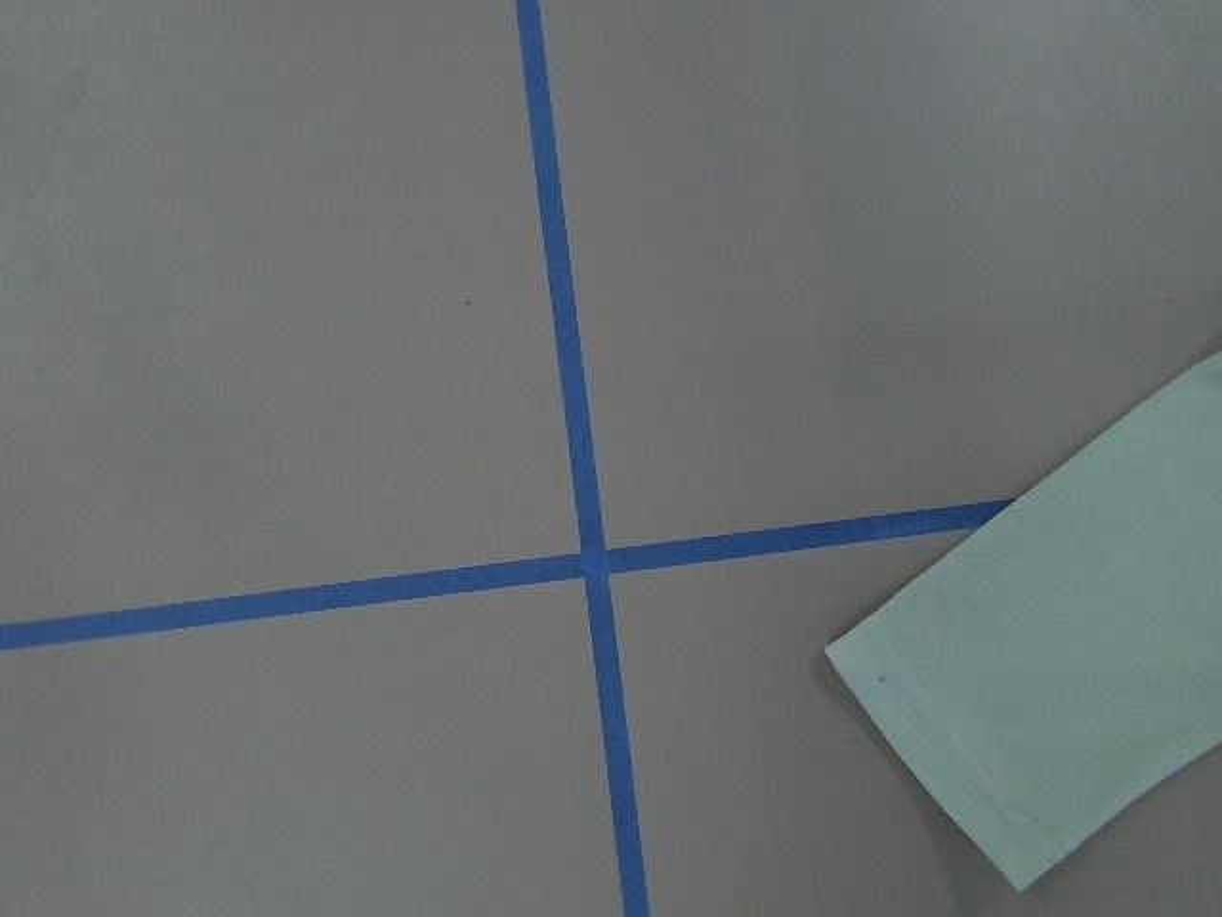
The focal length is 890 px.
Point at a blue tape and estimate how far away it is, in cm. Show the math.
Position in the image: (711, 549)
Edges: (610, 561), (997, 513)
Size in the image = sqrt((997 - 610)^2 + (561 - 513)^2) = 390 px
Actual size: about 16.1 cm
Distance from the camera = focal length * actual size / size in the image = 890 * 16.1 / 390 = 36.7 cm
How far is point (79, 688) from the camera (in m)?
0.353
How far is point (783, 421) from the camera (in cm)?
36.8
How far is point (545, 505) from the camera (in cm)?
36.3
